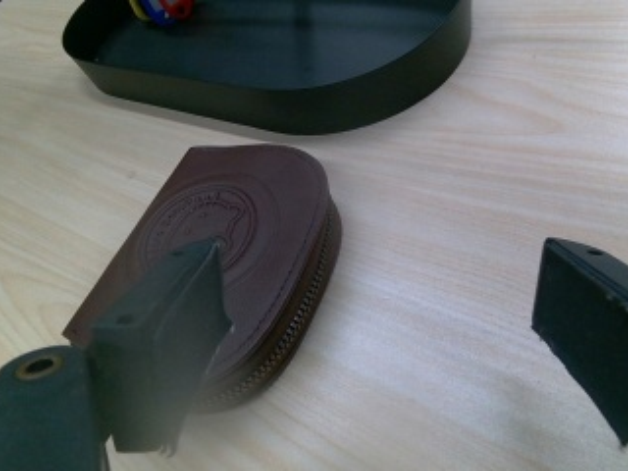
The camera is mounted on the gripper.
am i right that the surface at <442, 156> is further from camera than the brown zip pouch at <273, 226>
yes
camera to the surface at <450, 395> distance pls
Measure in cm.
13.4 centimetres
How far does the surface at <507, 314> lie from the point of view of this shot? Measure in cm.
14.2 centimetres
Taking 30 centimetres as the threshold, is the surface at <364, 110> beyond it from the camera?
no
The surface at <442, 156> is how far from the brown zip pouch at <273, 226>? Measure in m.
0.085 metres
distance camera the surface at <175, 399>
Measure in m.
0.076 metres
